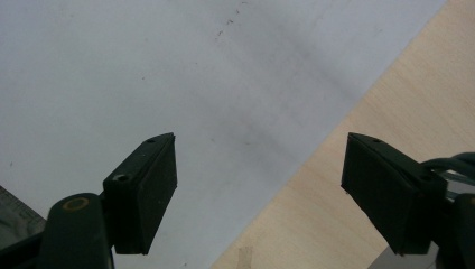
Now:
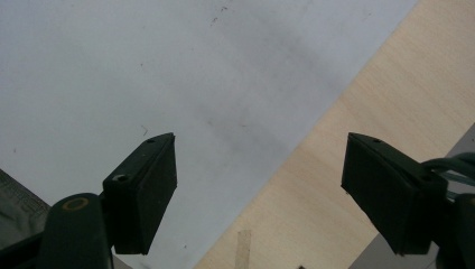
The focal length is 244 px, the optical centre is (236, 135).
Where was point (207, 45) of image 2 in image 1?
[212, 59]
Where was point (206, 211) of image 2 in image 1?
[207, 229]
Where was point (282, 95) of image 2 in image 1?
[288, 113]
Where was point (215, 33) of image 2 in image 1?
[221, 47]
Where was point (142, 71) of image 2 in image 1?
[144, 85]
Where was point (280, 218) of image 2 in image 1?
[282, 235]
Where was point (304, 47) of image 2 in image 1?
[312, 63]
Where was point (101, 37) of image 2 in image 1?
[102, 49]
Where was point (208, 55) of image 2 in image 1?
[213, 70]
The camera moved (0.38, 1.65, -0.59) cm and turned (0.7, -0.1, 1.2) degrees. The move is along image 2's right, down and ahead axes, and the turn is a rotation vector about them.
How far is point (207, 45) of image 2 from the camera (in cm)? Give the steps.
Same point in image 1: (212, 59)
Lens distortion: small
With the camera's turn undone = (212, 59) rotated by (-0.7, 0.1, -1.2) degrees = (211, 63)
Shift in y = 63 − 45 = 18 px
Pixels from centre = 63 − 135 = -72 px
Depth = (focal length × move down − pixels from centre × move ahead) ÷ shift = (244 × 1.65 − (-72) × (-0.59)) ÷ 18 = (402.6 − 42.48) ÷ 18 = 360.12 ÷ 18 = 20.0 cm
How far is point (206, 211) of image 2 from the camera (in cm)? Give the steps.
Same point in image 1: (207, 229)
Lens distortion: small
With the camera's turn undone = (207, 229) rotated by (-0.7, 0.1, -1.2) degrees = (209, 233)
Shift in y = 233 − 211 = 22 px
Pixels from centre = 233 − 135 = 98 px
Depth = (focal length × move down − pixels from centre × move ahead) ÷ shift = (244 × 1.65 − 98 × (-0.59)) ÷ 22 = (402.6 − (-57.82)) ÷ 22 = 460.42 ÷ 22 = 20.9 cm
